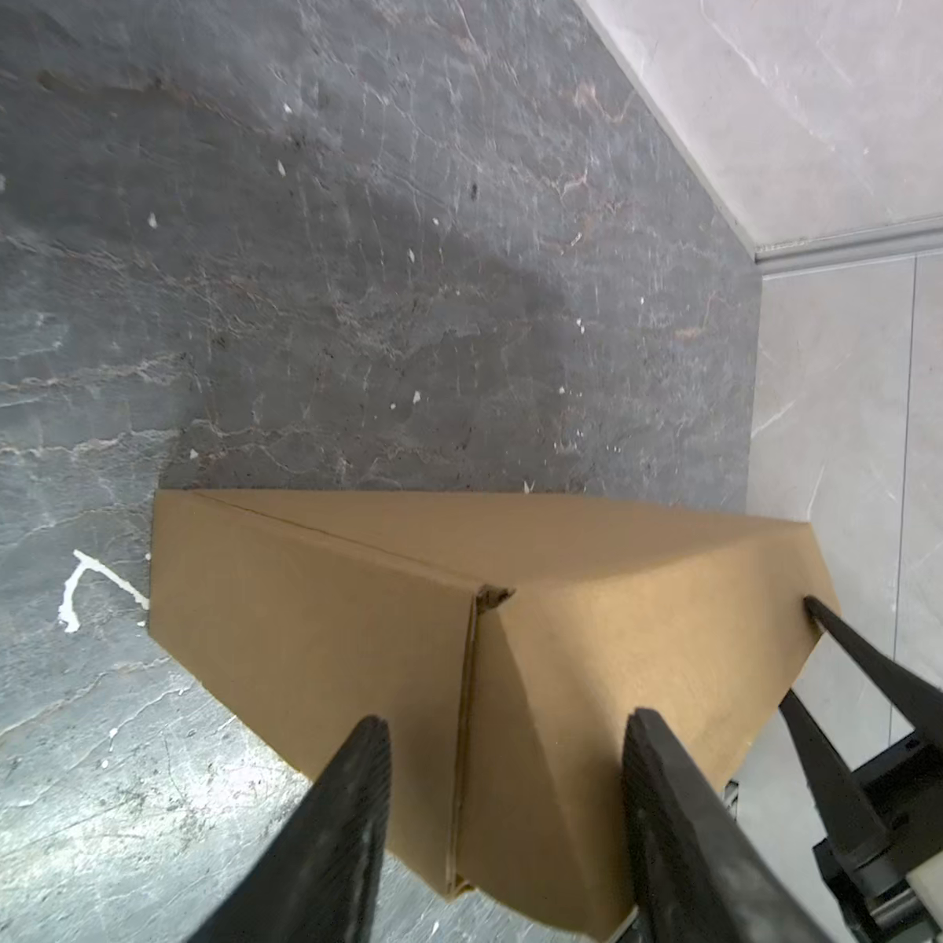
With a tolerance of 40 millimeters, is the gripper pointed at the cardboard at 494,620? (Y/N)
Y
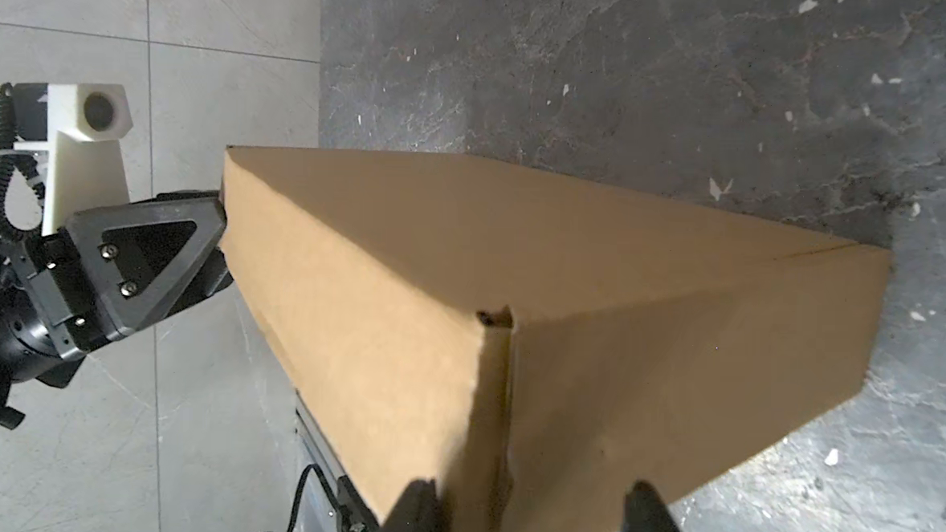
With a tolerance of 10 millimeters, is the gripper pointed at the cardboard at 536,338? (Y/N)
N
